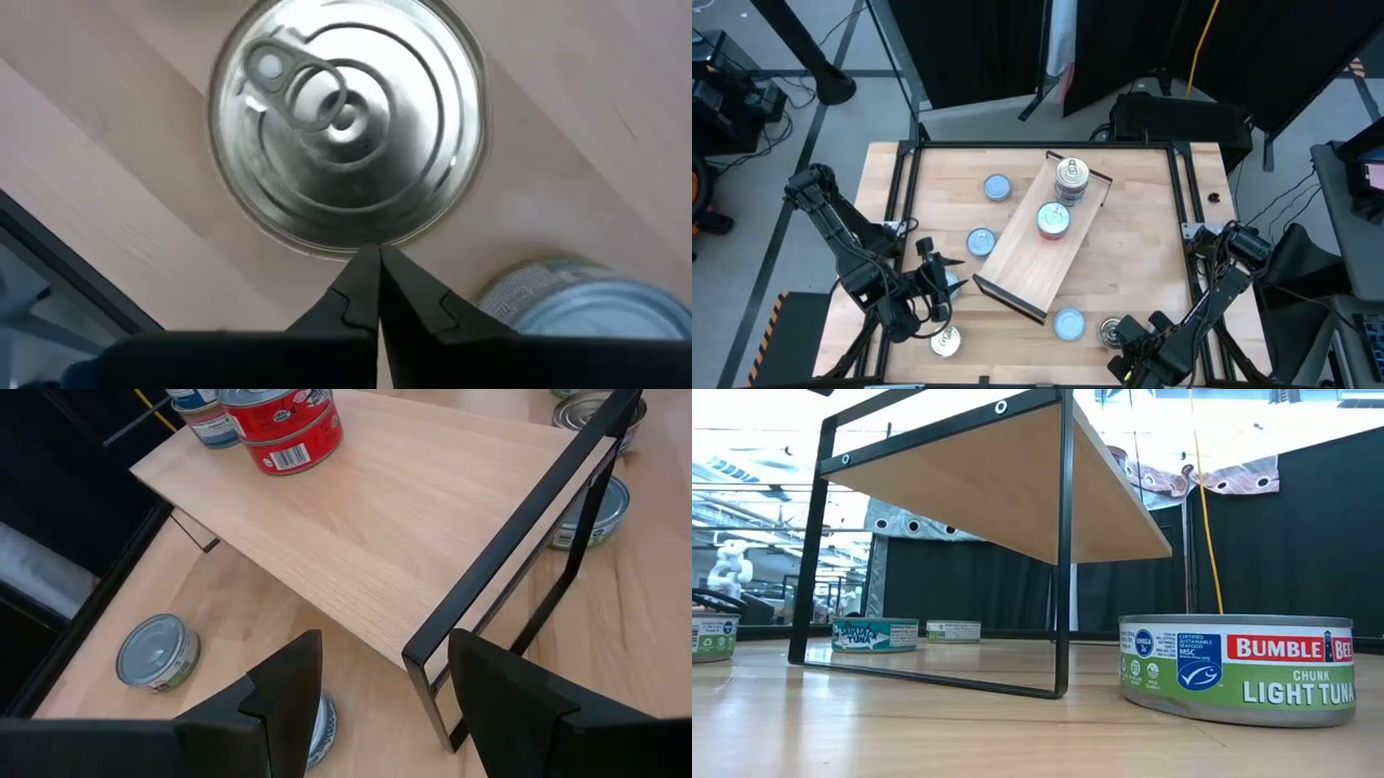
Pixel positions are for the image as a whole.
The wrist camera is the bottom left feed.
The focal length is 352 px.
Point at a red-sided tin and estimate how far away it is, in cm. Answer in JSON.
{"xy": [283, 424], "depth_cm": 25.5}
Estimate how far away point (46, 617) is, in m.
1.215
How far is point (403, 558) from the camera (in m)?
0.213
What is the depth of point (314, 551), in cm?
23.7
